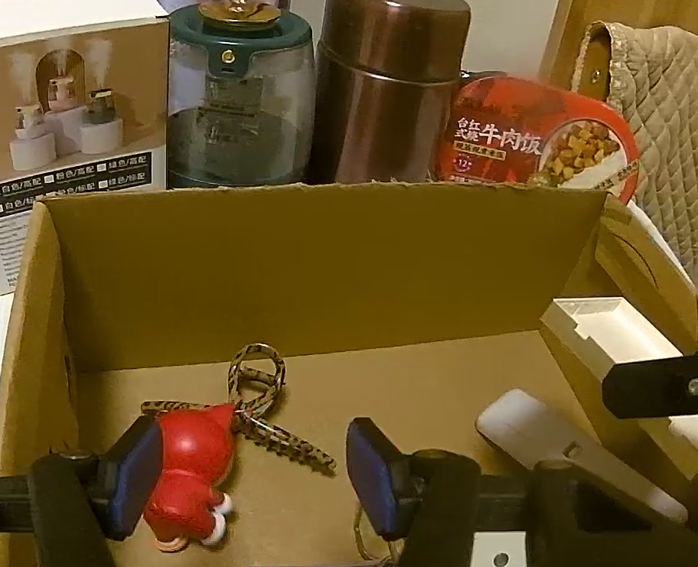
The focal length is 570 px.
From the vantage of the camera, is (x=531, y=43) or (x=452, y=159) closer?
(x=452, y=159)

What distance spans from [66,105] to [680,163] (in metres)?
0.749

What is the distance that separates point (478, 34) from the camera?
0.671 metres

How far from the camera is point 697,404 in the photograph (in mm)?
151

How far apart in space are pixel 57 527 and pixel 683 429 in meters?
0.190

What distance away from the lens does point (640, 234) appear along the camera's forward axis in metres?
0.314

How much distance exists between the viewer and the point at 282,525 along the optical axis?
0.901 feet

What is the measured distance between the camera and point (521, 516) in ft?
0.306

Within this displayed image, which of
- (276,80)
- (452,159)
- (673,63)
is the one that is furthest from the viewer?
(673,63)

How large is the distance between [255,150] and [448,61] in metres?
0.159

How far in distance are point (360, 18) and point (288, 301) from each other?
205mm

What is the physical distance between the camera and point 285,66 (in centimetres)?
35.8

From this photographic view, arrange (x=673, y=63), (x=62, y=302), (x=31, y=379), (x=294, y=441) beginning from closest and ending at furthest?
(x=31, y=379) → (x=62, y=302) → (x=294, y=441) → (x=673, y=63)

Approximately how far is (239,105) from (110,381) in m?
0.191

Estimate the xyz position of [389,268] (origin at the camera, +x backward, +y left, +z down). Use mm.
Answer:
(-325, -23, -8)

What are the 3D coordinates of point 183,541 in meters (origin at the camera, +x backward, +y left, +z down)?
(-0.246, 0.076, 0.124)

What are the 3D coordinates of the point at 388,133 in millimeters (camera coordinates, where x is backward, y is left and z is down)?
(-419, -31, -112)

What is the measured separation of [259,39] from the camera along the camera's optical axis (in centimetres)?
34.1

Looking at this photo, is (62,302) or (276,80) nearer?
(62,302)

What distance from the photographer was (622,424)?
1.096 feet

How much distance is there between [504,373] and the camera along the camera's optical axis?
0.383 m

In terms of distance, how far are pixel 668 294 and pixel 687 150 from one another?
52.1 centimetres

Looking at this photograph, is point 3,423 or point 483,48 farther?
point 483,48
